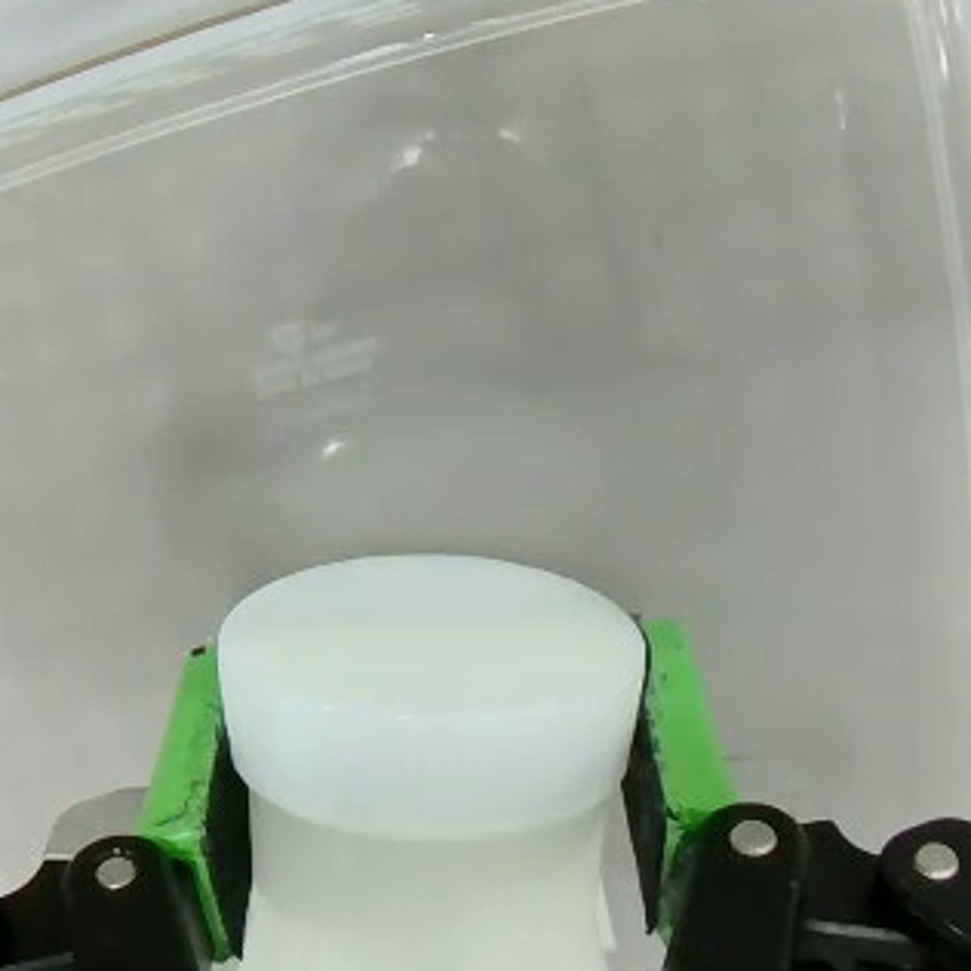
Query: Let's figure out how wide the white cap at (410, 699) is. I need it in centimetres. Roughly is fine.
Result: 5 centimetres
